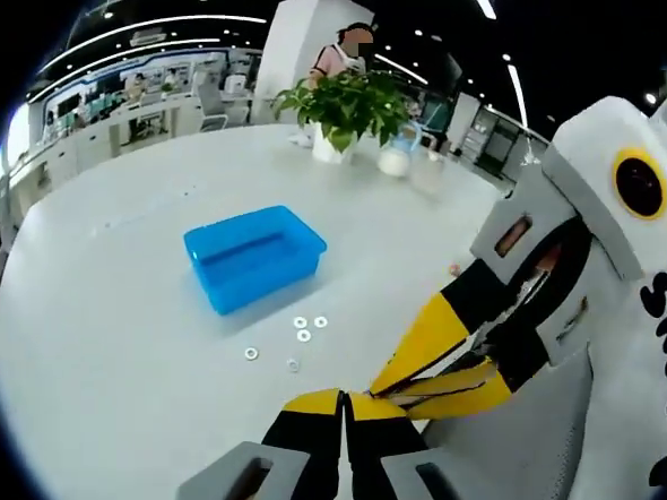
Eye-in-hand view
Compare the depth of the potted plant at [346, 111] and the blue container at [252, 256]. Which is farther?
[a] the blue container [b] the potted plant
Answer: b
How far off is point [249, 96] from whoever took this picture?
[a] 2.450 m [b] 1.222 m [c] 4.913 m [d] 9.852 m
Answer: a
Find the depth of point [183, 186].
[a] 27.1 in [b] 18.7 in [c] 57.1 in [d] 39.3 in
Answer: b
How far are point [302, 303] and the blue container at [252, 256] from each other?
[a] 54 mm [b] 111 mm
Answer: b
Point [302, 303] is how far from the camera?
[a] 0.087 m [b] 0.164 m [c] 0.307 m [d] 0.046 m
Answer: c
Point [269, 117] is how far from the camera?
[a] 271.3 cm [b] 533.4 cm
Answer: a
